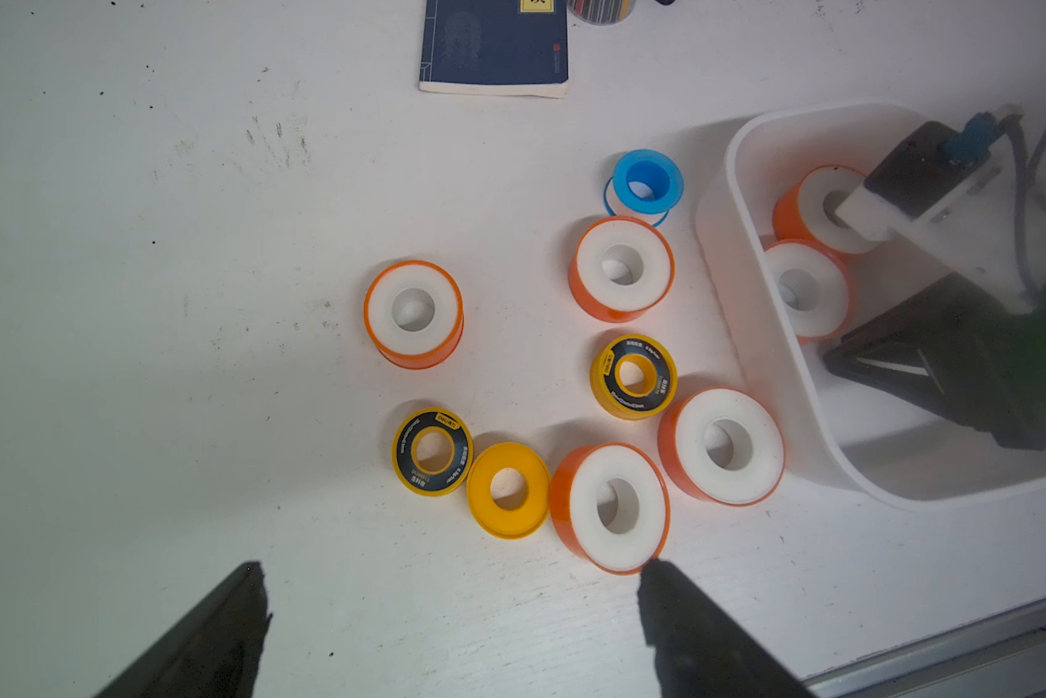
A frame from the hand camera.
The shallow white plastic storage box located at (x=865, y=442) should sit in the middle of the final image. Adding canvas is not allowed, only trimming: which side, right or left? -> Left.
Imagine a barrier running down the left edge of the frame. Which would be nearer to it sideways, the outermost orange roll located at (x=619, y=536) or the orange-rimmed roll located at (x=414, y=313)? -> The orange-rimmed roll.
To make space for a caption beside the orange-rimmed roll located at (x=414, y=313), away from the outermost orange roll located at (x=619, y=536), should the image be padded on the right or left edge? -> Left.
Picture a shutter sliding up over the image from the bottom. Which gets covered first: the outermost orange roll located at (x=619, y=536) or the orange-rimmed roll located at (x=414, y=313)? -> The outermost orange roll.
